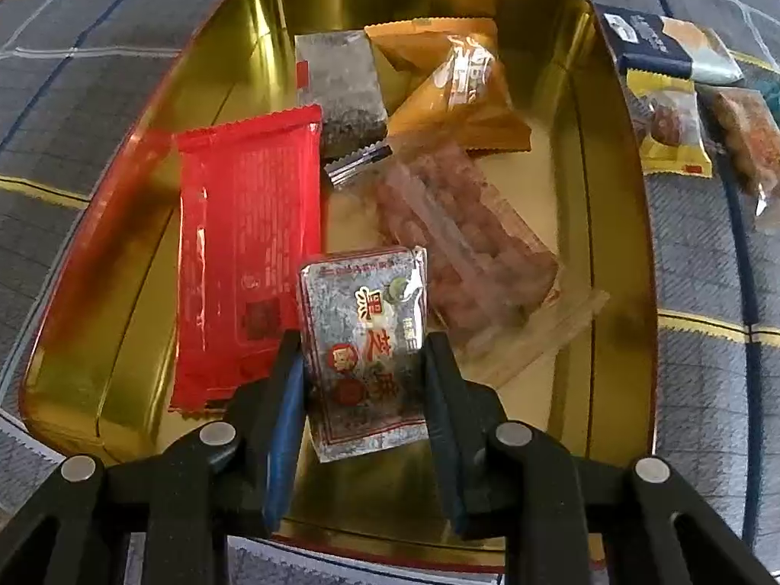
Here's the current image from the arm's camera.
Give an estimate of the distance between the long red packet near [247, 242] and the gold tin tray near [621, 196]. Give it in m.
0.135 metres
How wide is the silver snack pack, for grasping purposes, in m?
0.028 metres
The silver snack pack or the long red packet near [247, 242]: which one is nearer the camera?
the silver snack pack
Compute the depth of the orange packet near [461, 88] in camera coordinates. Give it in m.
0.188 metres
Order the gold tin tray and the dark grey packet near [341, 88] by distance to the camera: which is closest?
the gold tin tray
